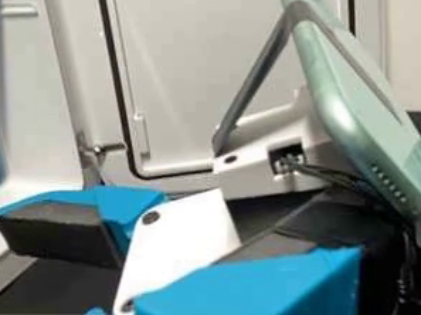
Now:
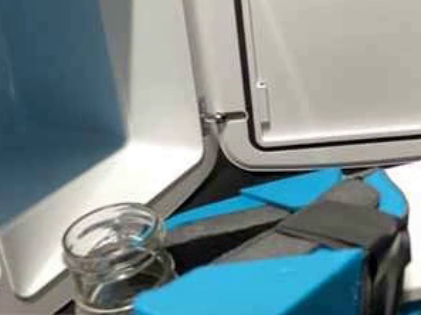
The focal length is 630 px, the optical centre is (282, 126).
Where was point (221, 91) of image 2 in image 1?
[99, 124]
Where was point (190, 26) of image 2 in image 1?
[64, 62]
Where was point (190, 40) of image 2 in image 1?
[65, 76]
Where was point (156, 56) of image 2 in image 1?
[31, 92]
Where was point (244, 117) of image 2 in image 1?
[123, 148]
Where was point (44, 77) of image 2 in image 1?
out of view
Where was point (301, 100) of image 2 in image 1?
[179, 130]
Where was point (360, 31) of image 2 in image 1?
[231, 64]
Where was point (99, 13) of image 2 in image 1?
out of view
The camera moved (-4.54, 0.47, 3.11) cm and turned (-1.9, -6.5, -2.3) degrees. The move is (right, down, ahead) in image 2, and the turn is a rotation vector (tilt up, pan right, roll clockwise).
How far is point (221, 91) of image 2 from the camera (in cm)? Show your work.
Same point in image 1: (99, 124)
Lens distortion: small
With the camera's turn undone = (99, 124) rotated by (1.9, 6.5, 2.3) degrees = (175, 98)
Parallax in x = 175 − 221 = -46 px
Pixels from centre = 175 − 282 = -107 px
Depth = (focal length × move right − pixels from centre × move ahead) ÷ parallax = (630 × (-4.54) − (-107) × 3.11) ÷ (-46) = (-2860.2 − (-332.77)) ÷ (-46) = -2527.43 ÷ (-46) = 54.9 cm
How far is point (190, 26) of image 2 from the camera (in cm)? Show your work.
Same point in image 1: (64, 62)
Lens distortion: small
With the camera's turn undone = (64, 62) rotated by (1.9, 6.5, 2.3) degrees = (144, 36)
Parallax in x = 144 − 190 = -46 px
Pixels from centre = 144 − 282 = -138 px
Depth = (focal length × move right − pixels from centre × move ahead) ÷ parallax = (630 × (-4.54) − (-138) × 3.11) ÷ (-46) = (-2860.2 − (-429.18)) ÷ (-46) = -2431.02 ÷ (-46) = 52.8 cm
